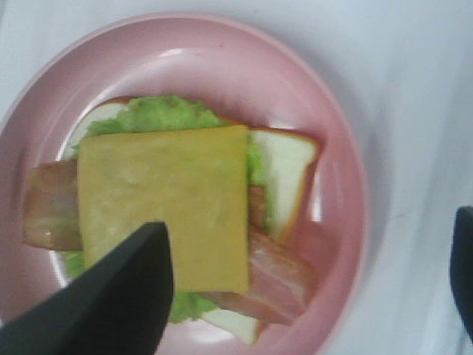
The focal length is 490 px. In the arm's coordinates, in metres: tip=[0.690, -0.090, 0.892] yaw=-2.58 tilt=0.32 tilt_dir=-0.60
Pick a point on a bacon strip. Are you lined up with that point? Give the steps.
Bacon strip: at (283, 290)
Going straight down, the gripper lands at: (340, 177)
Offset right in the picture ≈ -0.026 m
Offset up in the picture ≈ -0.052 m
Picture right, in the arm's axes = (cos(yaw), sin(yaw)) = (cos(-2.58), sin(-2.58)) = (-0.846, -0.533)
Picture up, in the arm's axes = (-sin(yaw), cos(yaw)) = (0.533, -0.846)
Move = offset right * picture right + offset up * picture up = -0.026 * (-0.846, -0.533) + (-0.052) * (0.533, -0.846) = (-0.006, 0.058) m
Goal = tip + move = (0.690, -0.090) + (-0.006, 0.058) = (0.684, -0.032) m
Distance to move = sqrt((-0.006)^2 + 0.058^2) = 0.058 m
Lined up (within 0.02 m)? 0.058 >= 0.02, so no
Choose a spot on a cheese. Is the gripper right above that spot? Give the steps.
Cheese: at (181, 178)
Going straight down, the gripper lands at: (340, 177)
Offset right in the picture ≈ -0.078 m
Offset up in the picture ≈ 0.000 m
Picture right, in the arm's axes = (cos(yaw), sin(yaw)) = (cos(-2.58), sin(-2.58)) = (-0.846, -0.533)
Picture up, in the arm's axes = (-sin(yaw), cos(yaw)) = (0.533, -0.846)
Move = offset right * picture right + offset up * picture up = -0.078 * (-0.846, -0.533) + 0.000 * (0.533, -0.846) = (0.066, 0.042) m
Goal = tip + move = (0.690, -0.090) + (0.066, 0.042) = (0.756, -0.048) m
Distance to move = sqrt(0.066^2 + 0.042^2) = 0.078 m
Lined up (within 0.02 m)? 0.078 >= 0.02, so no
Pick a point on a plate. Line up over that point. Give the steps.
Plate: at (217, 60)
Going straight down, the gripper lands at: (340, 177)
Offset right in the picture ≈ -0.069 m
Offset up in the picture ≈ 0.061 m
Picture right, in the arm's axes = (cos(yaw), sin(yaw)) = (cos(-2.58), sin(-2.58)) = (-0.846, -0.533)
Picture up, in the arm's axes = (-sin(yaw), cos(yaw)) = (0.533, -0.846)
Move = offset right * picture right + offset up * picture up = -0.069 * (-0.846, -0.533) + 0.061 * (0.533, -0.846) = (0.091, -0.015) m
Goal = tip + move = (0.690, -0.090) + (0.091, -0.015) = (0.781, -0.105) m
Distance to move = sqrt(0.091^2 + (-0.015)^2) = 0.092 m
Lined up already (within 0.02 m)? 0.092 >= 0.02, so no
